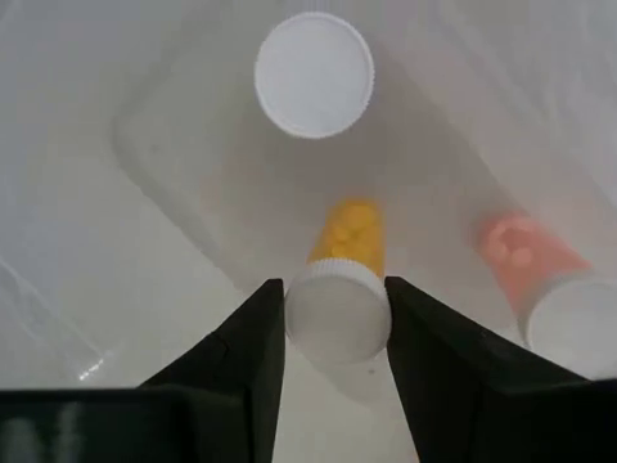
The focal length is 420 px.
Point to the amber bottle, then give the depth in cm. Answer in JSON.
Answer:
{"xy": [341, 290], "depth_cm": 9.8}

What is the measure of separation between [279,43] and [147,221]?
0.117 meters

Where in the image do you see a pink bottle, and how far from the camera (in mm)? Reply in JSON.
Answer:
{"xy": [549, 290], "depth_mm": 101}

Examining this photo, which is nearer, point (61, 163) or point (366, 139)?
point (366, 139)

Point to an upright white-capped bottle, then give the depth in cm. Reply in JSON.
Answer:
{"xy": [314, 75], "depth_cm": 9.3}

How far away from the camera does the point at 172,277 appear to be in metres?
0.189

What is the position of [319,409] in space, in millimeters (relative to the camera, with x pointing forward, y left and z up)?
(197, -5, -84)

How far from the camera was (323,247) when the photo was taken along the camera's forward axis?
0.419 feet

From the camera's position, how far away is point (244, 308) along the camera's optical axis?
0.087m

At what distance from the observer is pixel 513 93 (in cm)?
14.4

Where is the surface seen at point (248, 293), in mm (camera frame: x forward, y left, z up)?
(185, 26, -27)

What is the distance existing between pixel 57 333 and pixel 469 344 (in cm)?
21.2

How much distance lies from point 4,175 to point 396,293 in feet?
0.614

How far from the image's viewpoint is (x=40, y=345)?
0.215 m

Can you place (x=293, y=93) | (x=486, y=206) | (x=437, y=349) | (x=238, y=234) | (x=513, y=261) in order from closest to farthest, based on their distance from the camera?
(x=437, y=349) → (x=293, y=93) → (x=513, y=261) → (x=486, y=206) → (x=238, y=234)

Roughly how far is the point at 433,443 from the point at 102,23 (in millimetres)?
178

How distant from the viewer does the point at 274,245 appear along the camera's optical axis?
175 mm

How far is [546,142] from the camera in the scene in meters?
0.147

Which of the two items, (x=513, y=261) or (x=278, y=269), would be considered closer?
(x=513, y=261)

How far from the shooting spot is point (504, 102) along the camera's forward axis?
0.476 ft
